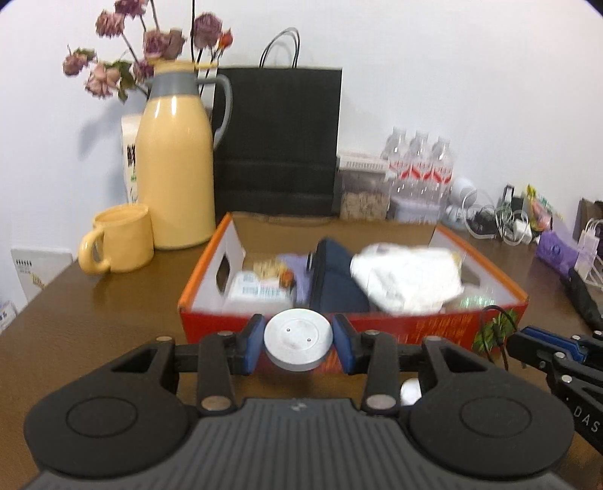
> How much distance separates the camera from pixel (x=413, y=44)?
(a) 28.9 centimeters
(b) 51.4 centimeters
b
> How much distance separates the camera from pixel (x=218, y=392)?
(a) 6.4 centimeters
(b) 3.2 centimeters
a
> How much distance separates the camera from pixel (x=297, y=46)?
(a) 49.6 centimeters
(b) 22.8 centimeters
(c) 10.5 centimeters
a
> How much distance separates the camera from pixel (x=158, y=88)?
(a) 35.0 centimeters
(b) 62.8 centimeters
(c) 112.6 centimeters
a
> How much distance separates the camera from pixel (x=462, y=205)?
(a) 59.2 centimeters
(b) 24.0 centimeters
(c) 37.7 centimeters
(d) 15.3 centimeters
a
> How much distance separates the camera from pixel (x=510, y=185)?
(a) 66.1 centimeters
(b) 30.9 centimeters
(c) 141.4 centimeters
a
